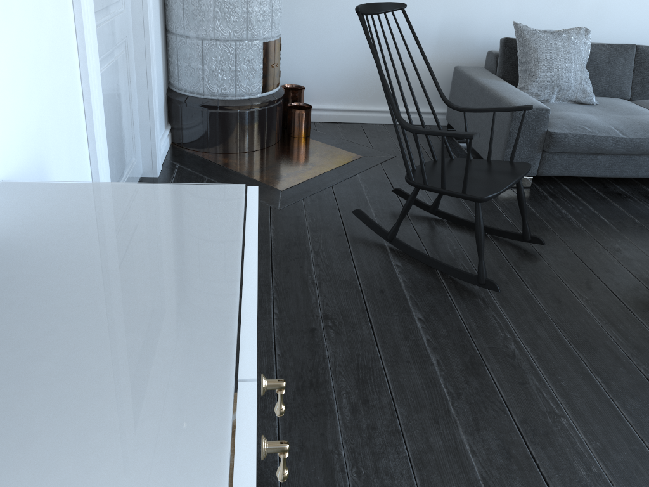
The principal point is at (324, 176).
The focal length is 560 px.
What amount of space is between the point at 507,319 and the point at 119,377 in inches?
322

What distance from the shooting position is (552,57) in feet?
11.3

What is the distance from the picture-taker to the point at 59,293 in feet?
29.9

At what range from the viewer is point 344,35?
12.8 feet

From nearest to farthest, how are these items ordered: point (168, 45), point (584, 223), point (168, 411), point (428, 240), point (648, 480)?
point (648, 480)
point (428, 240)
point (584, 223)
point (168, 45)
point (168, 411)

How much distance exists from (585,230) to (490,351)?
3.92 ft

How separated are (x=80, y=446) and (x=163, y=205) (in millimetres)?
4004

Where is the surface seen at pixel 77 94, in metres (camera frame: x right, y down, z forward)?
(-0.77, -0.26, 1.73)

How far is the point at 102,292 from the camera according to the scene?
367 inches

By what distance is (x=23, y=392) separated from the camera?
827 cm

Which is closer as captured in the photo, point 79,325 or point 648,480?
point 648,480

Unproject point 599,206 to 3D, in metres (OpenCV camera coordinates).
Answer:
(1.50, 0.16, 3.05)

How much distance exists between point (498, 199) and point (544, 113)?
53cm

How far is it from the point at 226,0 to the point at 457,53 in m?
1.79

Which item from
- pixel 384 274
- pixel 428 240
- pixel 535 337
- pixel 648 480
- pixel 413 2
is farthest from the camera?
pixel 413 2

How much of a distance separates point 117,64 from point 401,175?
5.46 feet

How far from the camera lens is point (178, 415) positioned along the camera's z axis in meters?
8.63

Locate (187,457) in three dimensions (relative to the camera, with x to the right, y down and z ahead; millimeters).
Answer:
(-2042, 4173, 8305)

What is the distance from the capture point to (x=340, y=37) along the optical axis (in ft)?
12.8

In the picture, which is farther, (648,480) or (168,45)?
(168,45)

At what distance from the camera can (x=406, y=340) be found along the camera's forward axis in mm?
1926

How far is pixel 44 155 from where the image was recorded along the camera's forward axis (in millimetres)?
1470

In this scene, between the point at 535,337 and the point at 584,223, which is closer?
the point at 535,337
